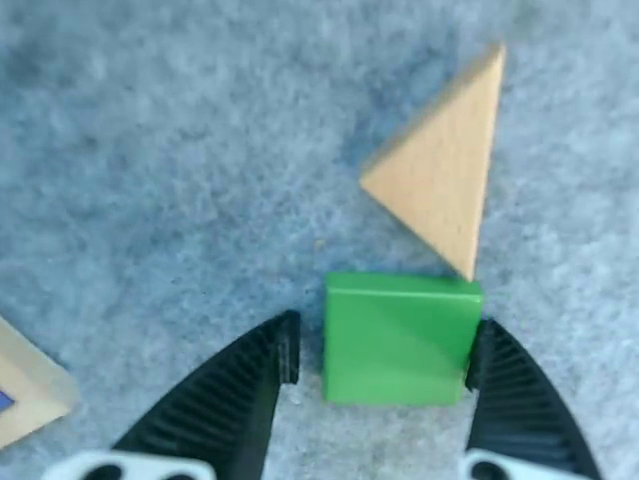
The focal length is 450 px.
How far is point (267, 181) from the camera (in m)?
0.091
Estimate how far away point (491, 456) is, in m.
0.075
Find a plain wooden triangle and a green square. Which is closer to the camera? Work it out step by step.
Plain wooden triangle: at (444, 175), depth ~ 7.9 cm
Green square: at (399, 338), depth ~ 10.4 cm
Comparison: 7.9 < 10.4
Closer to the camera: plain wooden triangle
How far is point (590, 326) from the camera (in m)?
0.107
